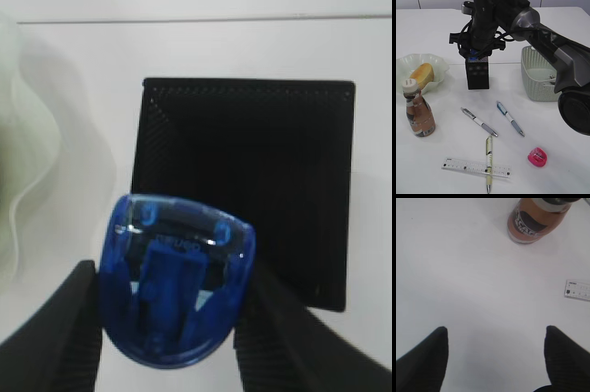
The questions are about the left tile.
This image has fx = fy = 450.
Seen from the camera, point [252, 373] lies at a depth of 10cm.
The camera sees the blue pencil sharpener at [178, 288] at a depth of 11cm.
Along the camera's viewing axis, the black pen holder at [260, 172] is 25cm out.
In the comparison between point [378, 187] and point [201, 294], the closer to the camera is point [201, 294].
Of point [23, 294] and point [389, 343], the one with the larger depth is point [23, 294].
